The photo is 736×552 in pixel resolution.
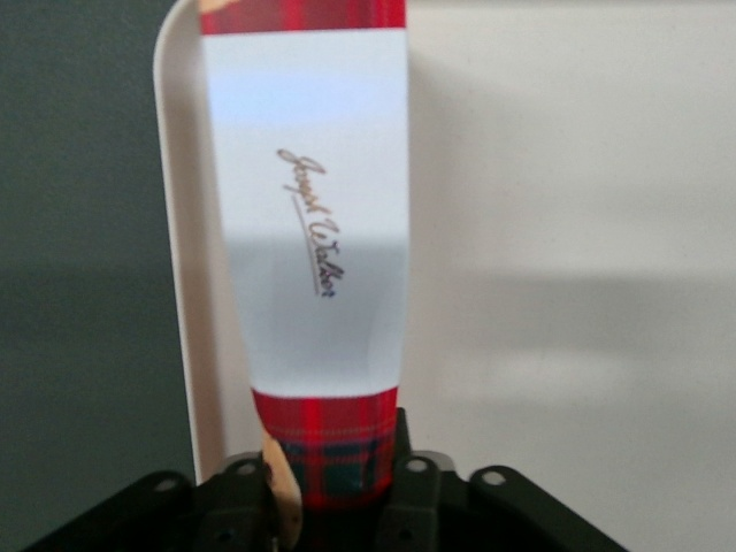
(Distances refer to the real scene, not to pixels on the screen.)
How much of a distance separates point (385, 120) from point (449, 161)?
0.295 feet

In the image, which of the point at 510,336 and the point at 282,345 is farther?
the point at 510,336

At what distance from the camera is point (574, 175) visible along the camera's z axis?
0.560ft

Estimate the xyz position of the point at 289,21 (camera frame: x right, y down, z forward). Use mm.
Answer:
(-15, -49, 83)

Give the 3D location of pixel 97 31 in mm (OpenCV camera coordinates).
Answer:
(-103, -94, 167)

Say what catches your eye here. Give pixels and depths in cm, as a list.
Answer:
- tray (575,289): 18.1 cm
- red cookie box (311,220): 9.1 cm

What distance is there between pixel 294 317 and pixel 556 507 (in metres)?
0.070

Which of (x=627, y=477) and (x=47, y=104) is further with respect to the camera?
(x=627, y=477)

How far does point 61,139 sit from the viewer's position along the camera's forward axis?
0.177 meters

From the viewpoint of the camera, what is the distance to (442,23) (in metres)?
0.160

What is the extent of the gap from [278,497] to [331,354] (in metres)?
0.042

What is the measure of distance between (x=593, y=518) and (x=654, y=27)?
20.7cm

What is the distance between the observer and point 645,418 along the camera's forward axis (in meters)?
0.194

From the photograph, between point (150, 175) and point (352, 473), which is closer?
point (352, 473)

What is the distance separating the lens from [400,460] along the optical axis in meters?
0.118

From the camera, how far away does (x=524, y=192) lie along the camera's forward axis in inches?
6.81

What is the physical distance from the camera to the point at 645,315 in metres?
0.183

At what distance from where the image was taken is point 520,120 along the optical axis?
16.7 cm
